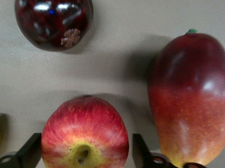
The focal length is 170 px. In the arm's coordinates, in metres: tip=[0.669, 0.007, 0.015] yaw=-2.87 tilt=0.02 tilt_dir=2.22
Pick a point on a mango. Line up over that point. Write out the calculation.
Mango: pixel (191, 101)
Spot straight below the gripper: (87, 144)
Error right in the picture ≈ 0.078 m
Error up in the picture ≈ 0.051 m
Picture right, in the arm's axes = (cos(yaw), sin(yaw)) = (cos(-2.87), sin(-2.87)) = (-0.963, -0.268)
Picture up, in the arm's axes = (-sin(yaw), cos(yaw)) = (0.268, -0.963)
Move = error right × picture right + error up × picture up = 0.078 × (-0.963, -0.268) + 0.051 × (0.268, -0.963) = (-0.061, -0.070) m
New position = tip + move = (0.669, 0.007) + (-0.061, -0.070) = (0.608, -0.063) m
Length of the move = √((-0.061)² + (-0.070)²) = 0.093 m
Lined up to begin with (within 0.02 m)? 0.093 ≥ 0.02, so no
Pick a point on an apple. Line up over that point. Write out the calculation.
Apple: pixel (84, 139)
Spot straight below the gripper: (87, 144)
Error right in the picture ≈ 0.001 m
Error up in the picture ≈ 0.027 m
Picture right, in the arm's axes = (cos(yaw), sin(yaw)) = (cos(-2.87), sin(-2.87)) = (-0.963, -0.268)
Picture up, in the arm's axes = (-sin(yaw), cos(yaw)) = (0.268, -0.963)
Move = error right × picture right + error up × picture up = 0.001 × (-0.963, -0.268) + 0.027 × (0.268, -0.963) = (0.006, -0.026) m
New position = tip + move = (0.669, 0.007) + (0.006, -0.026) = (0.675, -0.019) m
Length of the move = √(0.006² + (-0.026)²) = 0.027 m
Lined up to begin with (within 0.02 m)? 0.027 ≥ 0.02, so no
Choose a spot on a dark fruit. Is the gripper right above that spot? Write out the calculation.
Dark fruit: pixel (53, 12)
Spot straight below the gripper: (87, 144)
Error right in the picture ≈ -0.019 m
Error up in the picture ≈ 0.115 m
Picture right, in the arm's axes = (cos(yaw), sin(yaw)) = (cos(-2.87), sin(-2.87)) = (-0.963, -0.268)
Picture up, in the arm's axes = (-sin(yaw), cos(yaw)) = (0.268, -0.963)
Move = error right × picture right + error up × picture up = -0.019 × (-0.963, -0.268) + 0.115 × (0.268, -0.963) = (0.049, -0.106) m
New position = tip + move = (0.669, 0.007) + (0.049, -0.106) = (0.718, -0.099) m
Length of the move = √(0.049² + (-0.106)²) = 0.117 m
Lined up (within 0.02 m)? 0.117 ≥ 0.02, so no
